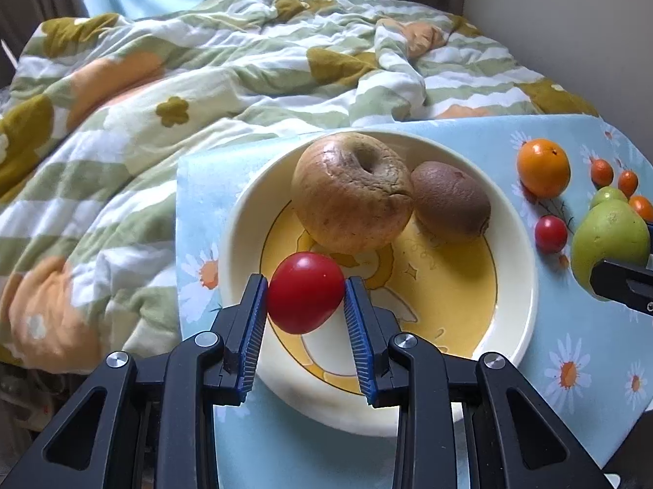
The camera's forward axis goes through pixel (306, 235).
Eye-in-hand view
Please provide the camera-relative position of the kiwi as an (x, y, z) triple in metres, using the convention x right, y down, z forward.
(0.092, -0.003, 0.176)
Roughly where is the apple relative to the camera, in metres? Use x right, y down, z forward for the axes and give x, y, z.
(0.022, -0.007, 0.143)
